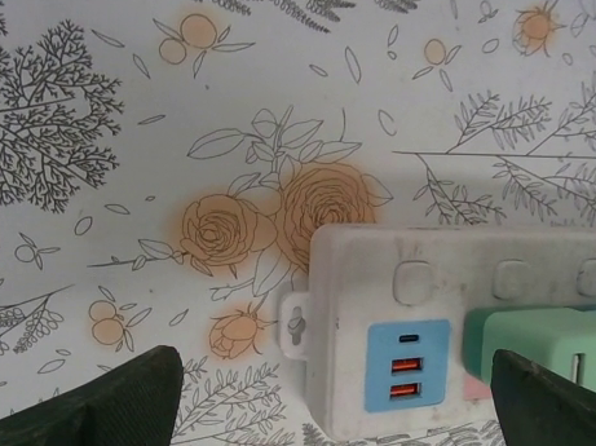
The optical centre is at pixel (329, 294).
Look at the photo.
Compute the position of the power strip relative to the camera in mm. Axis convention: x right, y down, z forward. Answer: 26, -5, 179
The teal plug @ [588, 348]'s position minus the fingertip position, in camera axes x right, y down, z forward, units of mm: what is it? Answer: 77, -2, 4
